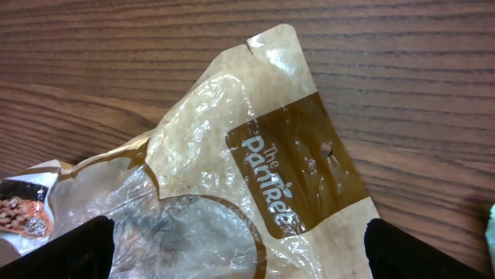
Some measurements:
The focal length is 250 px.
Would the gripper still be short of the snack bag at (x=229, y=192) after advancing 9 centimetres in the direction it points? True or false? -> false
